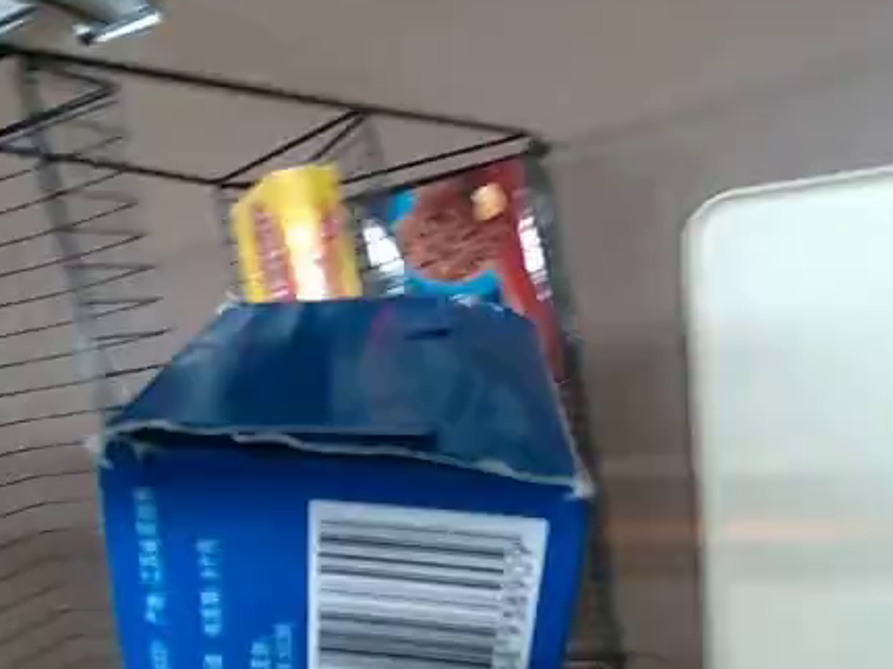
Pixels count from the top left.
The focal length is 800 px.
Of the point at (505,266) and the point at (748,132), the point at (505,266) is higher.
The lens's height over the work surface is 61.2 centimetres.
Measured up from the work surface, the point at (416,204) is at 6.8 centimetres.
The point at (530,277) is 6.2 centimetres above the work surface.
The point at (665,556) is 0.0 centimetres above the work surface.
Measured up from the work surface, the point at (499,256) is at 6.6 centimetres.
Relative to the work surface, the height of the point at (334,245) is 20.7 centimetres.
